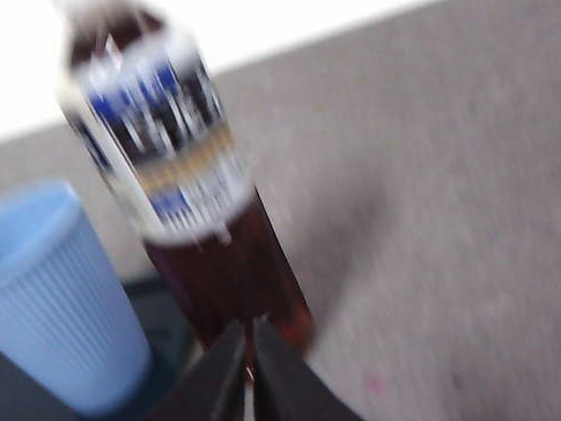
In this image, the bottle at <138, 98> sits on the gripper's left.
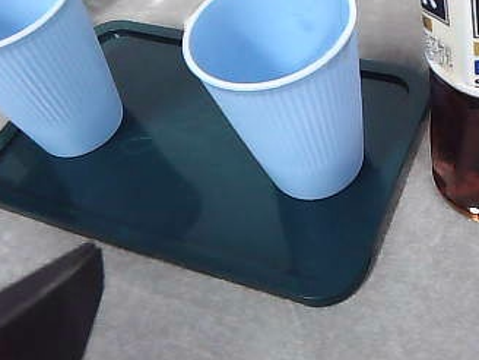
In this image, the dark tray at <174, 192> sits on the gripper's left.
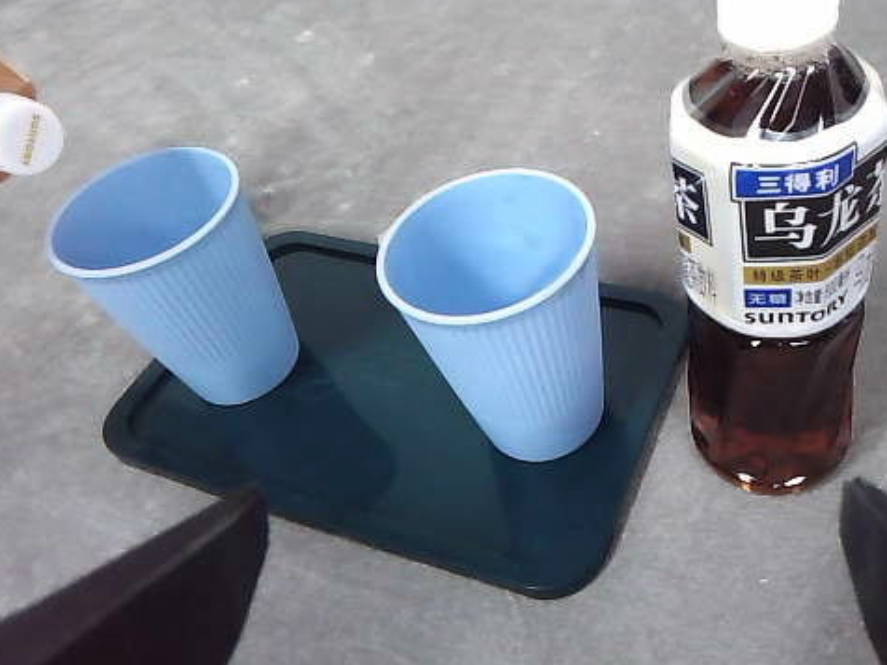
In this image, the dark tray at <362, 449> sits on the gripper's left.
